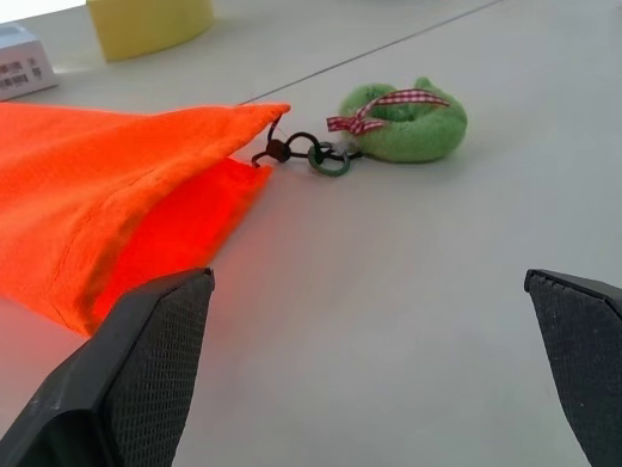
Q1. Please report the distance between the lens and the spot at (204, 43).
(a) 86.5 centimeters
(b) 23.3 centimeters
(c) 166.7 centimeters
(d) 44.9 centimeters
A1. d

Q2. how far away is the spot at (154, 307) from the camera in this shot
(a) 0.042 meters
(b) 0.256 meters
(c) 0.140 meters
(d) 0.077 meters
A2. d

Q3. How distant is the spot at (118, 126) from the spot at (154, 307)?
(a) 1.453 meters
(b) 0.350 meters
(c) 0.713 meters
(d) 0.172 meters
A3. d

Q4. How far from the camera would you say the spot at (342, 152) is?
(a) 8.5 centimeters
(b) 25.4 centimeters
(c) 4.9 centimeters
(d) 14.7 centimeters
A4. b

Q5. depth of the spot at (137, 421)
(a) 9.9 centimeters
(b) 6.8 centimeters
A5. b

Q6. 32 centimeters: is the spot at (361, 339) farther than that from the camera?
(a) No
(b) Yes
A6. a

